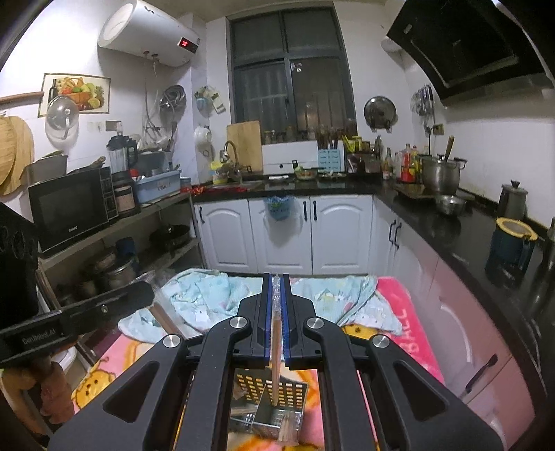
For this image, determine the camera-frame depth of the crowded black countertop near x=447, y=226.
Approximately 0.53 m
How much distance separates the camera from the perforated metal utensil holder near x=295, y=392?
Approximately 0.24 m
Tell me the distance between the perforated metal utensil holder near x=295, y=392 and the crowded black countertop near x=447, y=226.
Approximately 0.65 m
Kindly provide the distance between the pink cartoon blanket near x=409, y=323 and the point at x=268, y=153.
Approximately 1.72 m
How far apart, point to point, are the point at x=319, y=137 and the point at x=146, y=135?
Approximately 1.45 m
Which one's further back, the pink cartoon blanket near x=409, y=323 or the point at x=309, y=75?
The point at x=309, y=75
